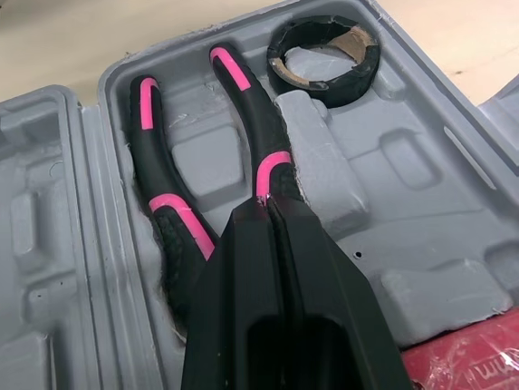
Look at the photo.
The black tape roll located at (x=332, y=31) is at a depth of 147 millimeters.
The breadth of the black tape roll located at (x=332, y=31) is about 44 millimeters.
Measured point to point, the black tape roll located at (x=332, y=31) and the scuffed red tape measure located at (x=475, y=357) are 122 millimeters apart.
